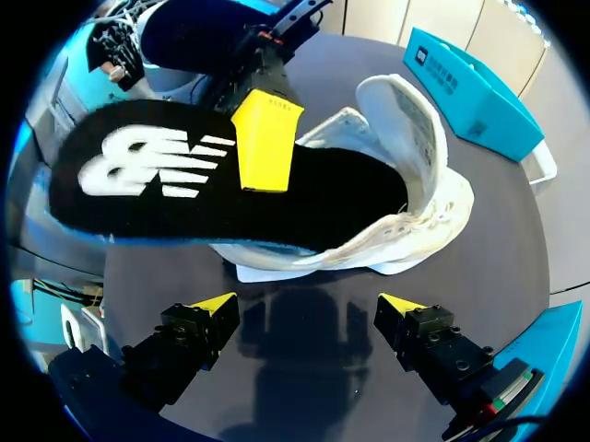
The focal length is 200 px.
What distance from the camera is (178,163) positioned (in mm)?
50

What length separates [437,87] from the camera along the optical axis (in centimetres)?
28.1

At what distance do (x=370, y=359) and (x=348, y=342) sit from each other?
35 mm

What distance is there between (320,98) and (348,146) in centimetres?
21.8

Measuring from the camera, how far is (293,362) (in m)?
0.164

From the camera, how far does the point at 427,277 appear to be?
0.191 metres

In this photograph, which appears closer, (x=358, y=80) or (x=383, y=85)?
(x=383, y=85)

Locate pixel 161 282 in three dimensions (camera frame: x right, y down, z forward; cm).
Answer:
(-18.6, 7.1, 18.7)

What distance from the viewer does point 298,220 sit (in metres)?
0.082

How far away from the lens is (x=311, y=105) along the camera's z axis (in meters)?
0.279

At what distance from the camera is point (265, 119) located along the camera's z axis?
64 millimetres

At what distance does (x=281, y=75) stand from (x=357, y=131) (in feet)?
0.254

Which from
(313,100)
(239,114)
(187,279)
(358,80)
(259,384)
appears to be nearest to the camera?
(239,114)

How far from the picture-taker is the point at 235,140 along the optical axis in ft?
0.218

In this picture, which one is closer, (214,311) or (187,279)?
(214,311)

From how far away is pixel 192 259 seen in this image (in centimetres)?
19.8

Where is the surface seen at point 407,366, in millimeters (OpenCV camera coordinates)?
(45, 63, 62)

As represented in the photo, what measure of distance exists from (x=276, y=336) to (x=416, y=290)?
0.161 m

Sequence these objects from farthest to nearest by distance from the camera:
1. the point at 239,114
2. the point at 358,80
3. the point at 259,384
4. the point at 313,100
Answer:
1. the point at 358,80
2. the point at 313,100
3. the point at 259,384
4. the point at 239,114

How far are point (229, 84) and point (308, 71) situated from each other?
35.3cm

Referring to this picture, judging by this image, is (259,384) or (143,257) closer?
(259,384)

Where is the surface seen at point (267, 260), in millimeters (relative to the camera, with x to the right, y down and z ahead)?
(-25, 21, 117)
